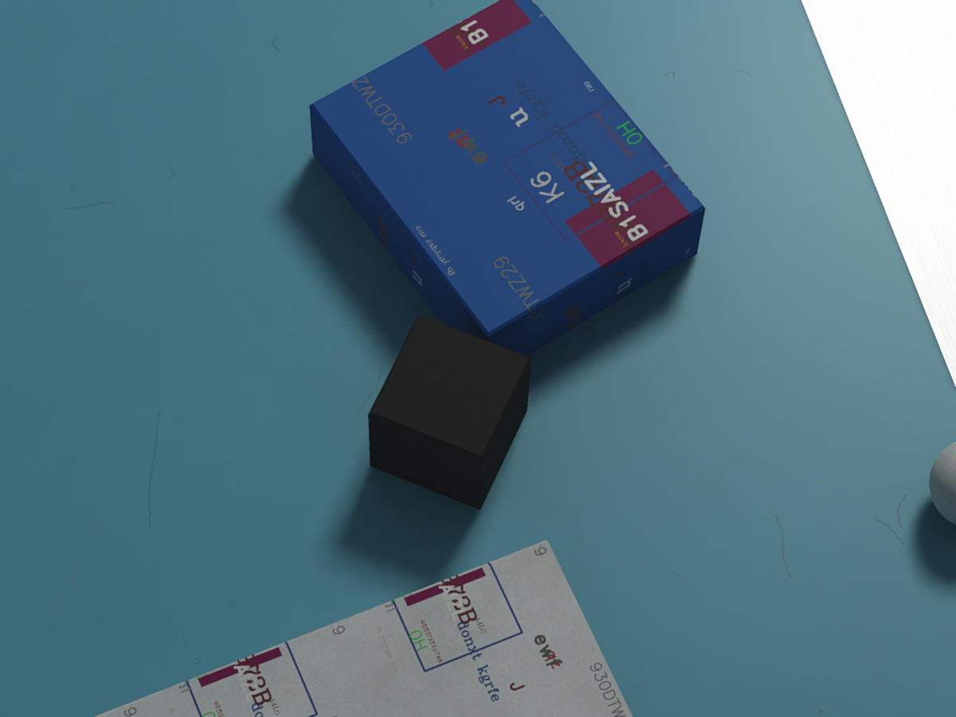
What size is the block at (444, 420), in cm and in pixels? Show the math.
Physical span ≈ 4.6 cm
Endpoints: (419, 484), (477, 337)
Apparent span = √((477 - 419)² + (484 - 337)²) = 158 px
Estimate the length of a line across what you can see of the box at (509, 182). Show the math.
Physical span ≈ 9.7 cm
Endpoints: (409, 50), (605, 308)
Apparent span = √((605 - 409)² + (308 - 50)²) = 324 px
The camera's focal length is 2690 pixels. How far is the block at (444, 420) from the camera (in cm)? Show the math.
Distance from the camera = focal length · physical span / apparent span = 2690 · 4.6 / 158 = 78.3 cm
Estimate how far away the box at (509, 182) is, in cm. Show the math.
Distance from the camera = focal length · physical span / apparent span = 2690 · 9.7 / 324 = 80.5 cm
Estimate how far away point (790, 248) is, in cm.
79.9
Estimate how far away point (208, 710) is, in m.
0.717
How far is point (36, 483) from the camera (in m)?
0.759
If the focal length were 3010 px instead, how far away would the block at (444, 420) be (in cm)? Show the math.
Distance from the camera = focal length · physical span / apparent span = 3010 · 4.6 / 158 = 87.6 cm
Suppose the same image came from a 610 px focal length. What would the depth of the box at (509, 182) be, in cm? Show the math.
Distance from the camera = focal length · physical span / apparent span = 610 · 9.7 / 324 = 18.3 cm
